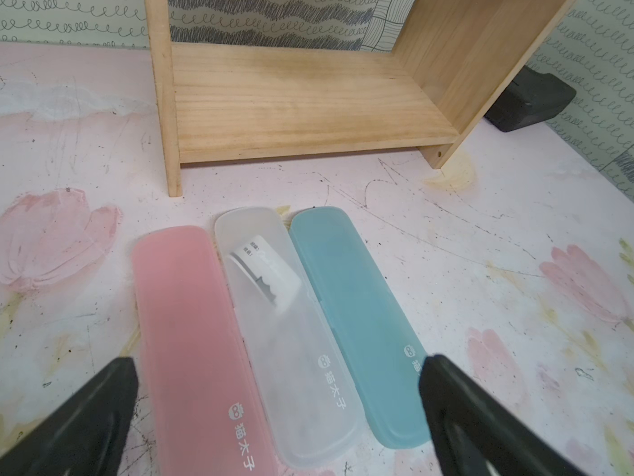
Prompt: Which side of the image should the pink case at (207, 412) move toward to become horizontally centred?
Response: right

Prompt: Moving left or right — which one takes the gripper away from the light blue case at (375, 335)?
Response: left

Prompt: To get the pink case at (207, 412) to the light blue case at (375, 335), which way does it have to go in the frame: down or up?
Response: up

